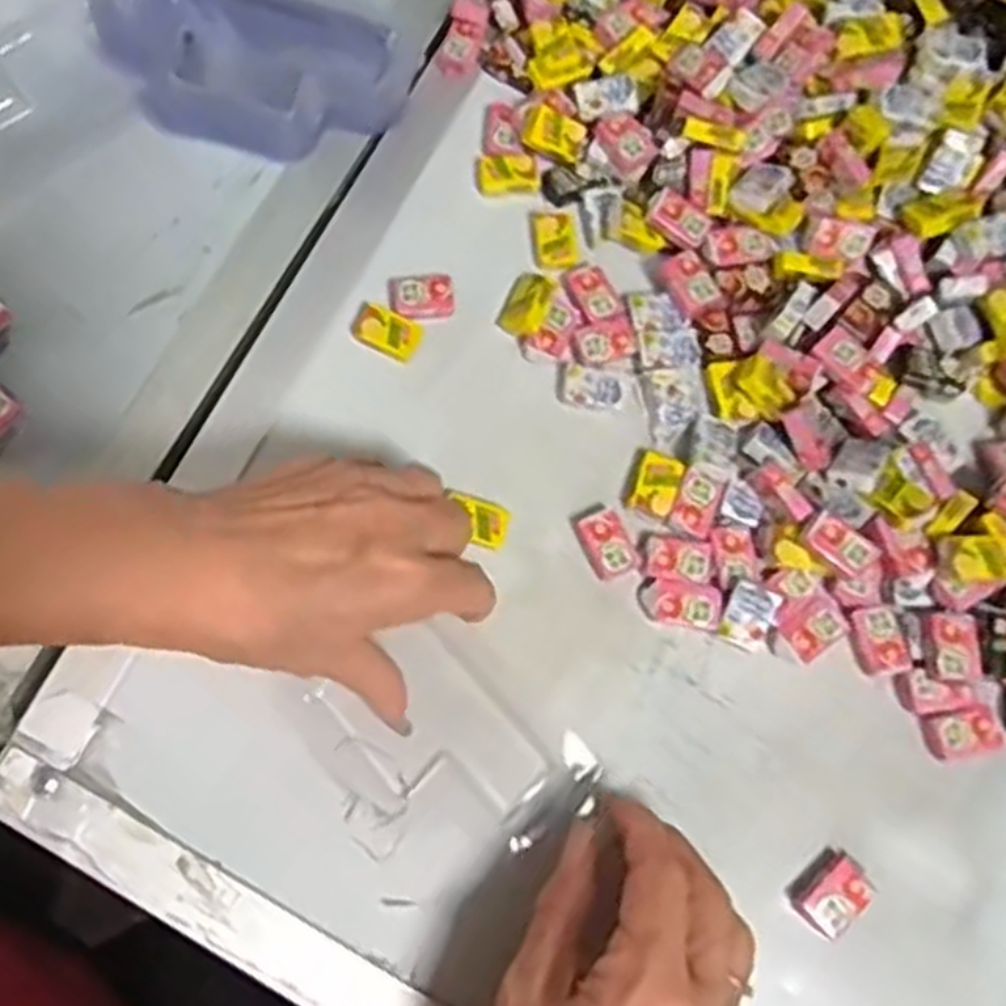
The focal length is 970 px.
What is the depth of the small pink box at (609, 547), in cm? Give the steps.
Edge pixels: (591, 508), (623, 577)
Physical size: about 3.0 cm
Apparent size = sqrt((623 - 591)^2 + (577 - 508)^2) = 76 px
Depth = focal length * physical size / apparent size = 970 * 3.0 / 76 = 38.3 cm
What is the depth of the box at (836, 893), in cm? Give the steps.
Edge pixels: (803, 921), (860, 865)
Physical size: about 2.9 cm
Apparent size = sqrt((860 - 803)^2 + (921 - 865)^2) = 80 px
Depth = focal length * physical size / apparent size = 970 * 2.9 / 80 = 35.2 cm
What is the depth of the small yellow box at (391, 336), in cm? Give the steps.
Edge pixels: (354, 317), (418, 348)
Physical size: about 3.0 cm
Apparent size = sqrt((418 - 354)^2 + (348 - 317)^2) = 71 px
Depth = focal length * physical size / apparent size = 970 * 3.0 / 71 = 41.0 cm
